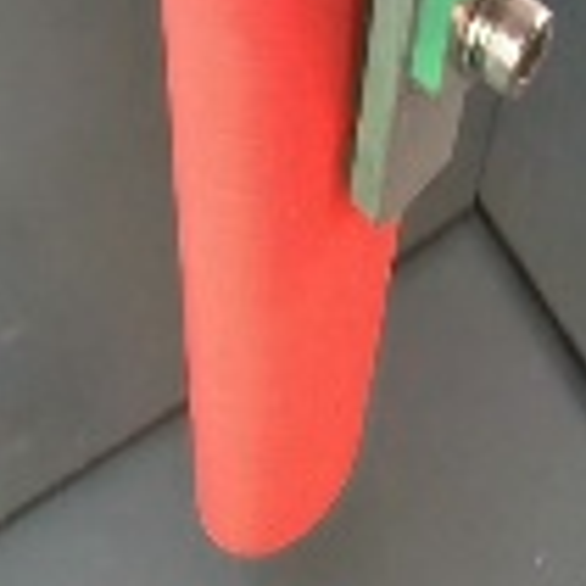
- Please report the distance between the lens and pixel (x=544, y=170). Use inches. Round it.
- 15 inches
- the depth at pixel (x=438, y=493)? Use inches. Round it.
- 14 inches
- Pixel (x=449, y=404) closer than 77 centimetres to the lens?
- yep
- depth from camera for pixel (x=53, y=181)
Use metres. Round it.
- 0.32 metres
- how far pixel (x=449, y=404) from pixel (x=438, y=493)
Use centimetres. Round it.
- 3 centimetres
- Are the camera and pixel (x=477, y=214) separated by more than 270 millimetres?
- yep
